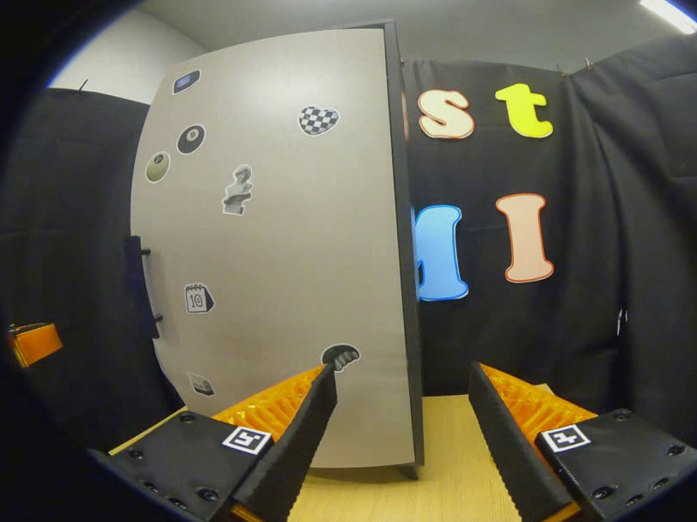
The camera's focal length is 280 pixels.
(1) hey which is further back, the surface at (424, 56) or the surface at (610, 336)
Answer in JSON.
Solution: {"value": "surface at (424, 56)"}
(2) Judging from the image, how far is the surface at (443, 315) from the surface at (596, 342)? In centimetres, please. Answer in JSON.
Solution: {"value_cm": 51.8}
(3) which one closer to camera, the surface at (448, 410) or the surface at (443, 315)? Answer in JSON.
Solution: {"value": "surface at (448, 410)"}
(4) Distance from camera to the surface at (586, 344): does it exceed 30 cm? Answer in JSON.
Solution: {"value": true}
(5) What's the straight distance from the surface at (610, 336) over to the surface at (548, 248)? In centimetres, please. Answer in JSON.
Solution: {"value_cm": 39.1}
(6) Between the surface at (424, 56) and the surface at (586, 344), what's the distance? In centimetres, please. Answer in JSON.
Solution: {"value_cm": 140.2}
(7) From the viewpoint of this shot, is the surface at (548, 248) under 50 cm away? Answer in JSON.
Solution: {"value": false}
